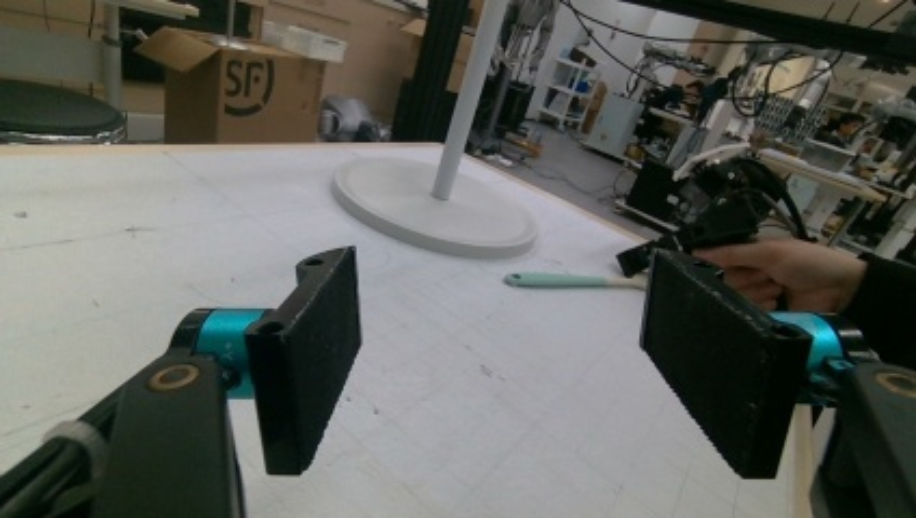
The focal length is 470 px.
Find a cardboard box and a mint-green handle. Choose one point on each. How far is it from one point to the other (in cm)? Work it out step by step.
Cardboard box: at (243, 93), depth ≈ 165.3 cm
Mint-green handle: at (530, 279), depth ≈ 38.1 cm
Offset across the image ≈ 101.8 cm
Depth offset = 165.3 - 38.1 = 127.2 cm
Total distance = √(offset across the image² + depth offset²) = √(101.8² + 127.2²) = 162.9 cm
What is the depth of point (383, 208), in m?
0.40
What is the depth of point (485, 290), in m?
0.35
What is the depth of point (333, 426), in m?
0.20
